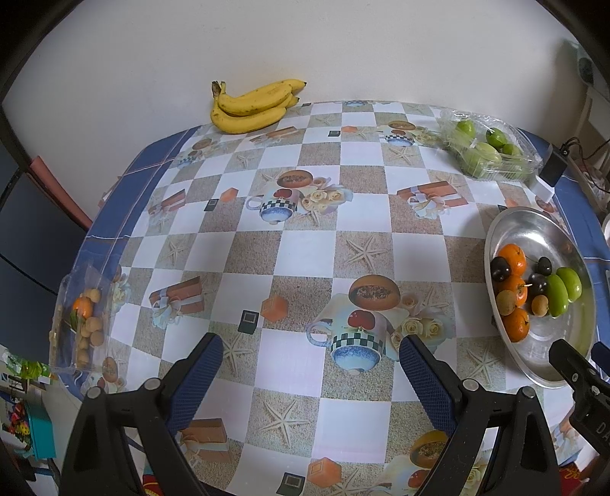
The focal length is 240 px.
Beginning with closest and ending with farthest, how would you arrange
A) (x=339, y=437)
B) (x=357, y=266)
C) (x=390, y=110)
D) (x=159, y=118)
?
(x=339, y=437)
(x=357, y=266)
(x=390, y=110)
(x=159, y=118)

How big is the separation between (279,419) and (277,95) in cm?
54.0

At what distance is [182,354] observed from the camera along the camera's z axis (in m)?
0.237

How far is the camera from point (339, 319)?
229mm

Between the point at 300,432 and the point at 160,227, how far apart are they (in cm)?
37.3

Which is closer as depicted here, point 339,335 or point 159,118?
point 339,335

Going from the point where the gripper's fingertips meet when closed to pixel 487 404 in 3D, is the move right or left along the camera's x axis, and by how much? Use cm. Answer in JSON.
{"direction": "right", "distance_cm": 6.1}

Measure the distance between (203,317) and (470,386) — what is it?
26.6 cm

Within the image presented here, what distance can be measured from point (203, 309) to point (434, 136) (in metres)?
0.472

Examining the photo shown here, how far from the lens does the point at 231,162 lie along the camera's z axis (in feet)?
1.253

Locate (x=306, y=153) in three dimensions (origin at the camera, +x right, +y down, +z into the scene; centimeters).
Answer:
(-0.4, -19.1, 35.6)

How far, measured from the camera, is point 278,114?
0.411 m

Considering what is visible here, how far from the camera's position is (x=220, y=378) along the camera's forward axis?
0.717 ft

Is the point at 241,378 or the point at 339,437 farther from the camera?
the point at 241,378

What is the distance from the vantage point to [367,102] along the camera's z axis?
419mm

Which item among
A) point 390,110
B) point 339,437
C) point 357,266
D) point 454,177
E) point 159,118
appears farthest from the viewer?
point 159,118

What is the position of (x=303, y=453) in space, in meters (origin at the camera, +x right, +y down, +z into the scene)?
(-0.005, 0.173, 0.169)

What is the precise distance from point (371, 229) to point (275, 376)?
0.642 feet

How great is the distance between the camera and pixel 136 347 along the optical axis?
9.83 inches

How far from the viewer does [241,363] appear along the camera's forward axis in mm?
223

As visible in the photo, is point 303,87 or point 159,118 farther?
point 159,118

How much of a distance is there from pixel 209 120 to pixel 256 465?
719 mm

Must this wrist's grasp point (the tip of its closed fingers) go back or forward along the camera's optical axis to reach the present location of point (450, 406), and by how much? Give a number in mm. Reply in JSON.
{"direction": "back", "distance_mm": 72}

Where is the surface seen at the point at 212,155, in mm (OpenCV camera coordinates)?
(-197, -231, 411)

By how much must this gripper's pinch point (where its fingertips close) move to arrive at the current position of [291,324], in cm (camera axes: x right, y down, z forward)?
(-1.8, 2.3, 10.4)

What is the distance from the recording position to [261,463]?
0.548 feet

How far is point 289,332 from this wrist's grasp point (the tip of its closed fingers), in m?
0.106
